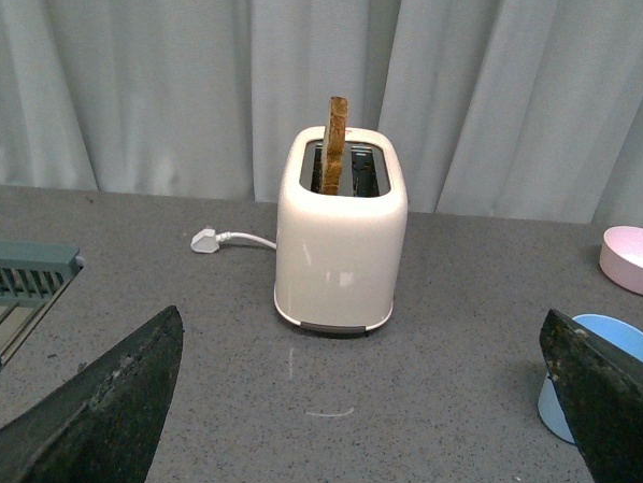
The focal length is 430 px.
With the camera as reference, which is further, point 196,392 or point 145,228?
point 145,228

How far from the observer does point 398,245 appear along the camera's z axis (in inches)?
16.97

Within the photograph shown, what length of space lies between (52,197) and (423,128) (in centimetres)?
61.8

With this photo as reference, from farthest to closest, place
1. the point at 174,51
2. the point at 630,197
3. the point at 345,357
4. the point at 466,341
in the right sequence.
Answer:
the point at 630,197 > the point at 174,51 > the point at 466,341 > the point at 345,357

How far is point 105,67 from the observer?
0.635 m

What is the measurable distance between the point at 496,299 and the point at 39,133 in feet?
2.414

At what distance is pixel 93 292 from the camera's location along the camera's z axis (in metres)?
0.525

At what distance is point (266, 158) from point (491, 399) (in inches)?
18.69

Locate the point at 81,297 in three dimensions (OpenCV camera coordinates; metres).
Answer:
(-0.292, 0.068, 0.515)

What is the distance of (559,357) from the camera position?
93 millimetres

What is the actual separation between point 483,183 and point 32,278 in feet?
2.229

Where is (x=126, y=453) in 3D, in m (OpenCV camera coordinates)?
(-0.035, 0.038, 0.076)

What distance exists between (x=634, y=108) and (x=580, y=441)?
707 mm

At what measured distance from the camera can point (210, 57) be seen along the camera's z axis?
0.613 meters

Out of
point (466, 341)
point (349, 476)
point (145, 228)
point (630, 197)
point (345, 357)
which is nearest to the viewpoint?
point (349, 476)

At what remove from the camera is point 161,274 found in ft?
1.833

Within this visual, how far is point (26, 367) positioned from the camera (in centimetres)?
42.5

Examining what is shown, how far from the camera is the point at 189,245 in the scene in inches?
24.21

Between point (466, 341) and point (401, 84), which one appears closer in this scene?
point (466, 341)

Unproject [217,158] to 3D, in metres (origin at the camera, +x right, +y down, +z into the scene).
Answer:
(-0.170, -0.136, 0.705)

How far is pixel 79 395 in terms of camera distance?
2.71 inches

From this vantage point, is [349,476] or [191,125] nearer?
[349,476]

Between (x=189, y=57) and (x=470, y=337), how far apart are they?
1.746ft
